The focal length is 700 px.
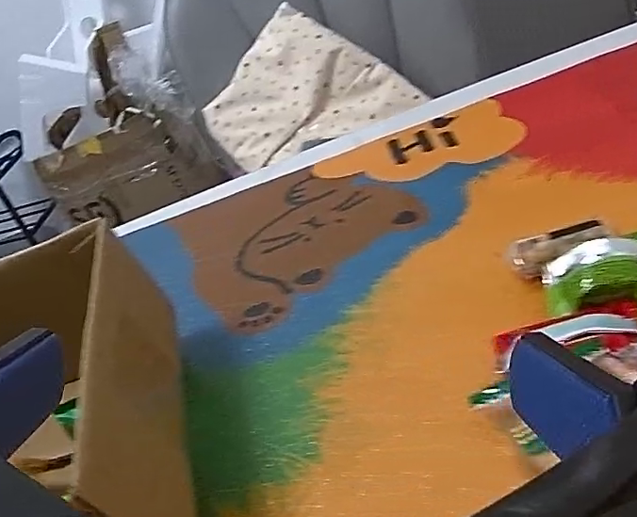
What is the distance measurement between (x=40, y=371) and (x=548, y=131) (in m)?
0.429

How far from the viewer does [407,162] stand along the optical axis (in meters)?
0.516

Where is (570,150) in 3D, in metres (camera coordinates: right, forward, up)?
(0.169, 0.447, 0.069)

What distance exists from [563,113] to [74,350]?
1.228ft

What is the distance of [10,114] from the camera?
2067mm

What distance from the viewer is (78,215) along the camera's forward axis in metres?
1.913

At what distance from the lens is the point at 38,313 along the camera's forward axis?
411 millimetres

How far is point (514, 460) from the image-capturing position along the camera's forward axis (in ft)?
0.952

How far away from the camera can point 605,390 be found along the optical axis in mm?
99

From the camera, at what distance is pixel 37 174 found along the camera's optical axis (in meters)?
2.035

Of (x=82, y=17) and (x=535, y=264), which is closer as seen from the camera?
(x=535, y=264)

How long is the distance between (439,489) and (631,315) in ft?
0.397

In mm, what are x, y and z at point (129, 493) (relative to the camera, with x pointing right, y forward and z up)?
(-72, 258, -93)

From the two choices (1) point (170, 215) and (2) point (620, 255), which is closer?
(2) point (620, 255)

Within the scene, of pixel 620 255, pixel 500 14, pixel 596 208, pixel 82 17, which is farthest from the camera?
pixel 500 14

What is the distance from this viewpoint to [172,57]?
106.7 centimetres

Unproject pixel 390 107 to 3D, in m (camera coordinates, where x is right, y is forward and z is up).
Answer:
(0.110, 1.044, 0.226)

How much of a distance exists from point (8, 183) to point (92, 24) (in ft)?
1.864

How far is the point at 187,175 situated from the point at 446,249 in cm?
153.9

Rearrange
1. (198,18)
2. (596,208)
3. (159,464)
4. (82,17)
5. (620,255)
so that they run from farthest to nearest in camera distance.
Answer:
(82,17), (198,18), (596,208), (620,255), (159,464)

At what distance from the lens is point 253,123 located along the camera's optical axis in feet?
3.456

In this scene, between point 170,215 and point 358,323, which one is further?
point 170,215

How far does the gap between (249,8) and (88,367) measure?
91.0 centimetres
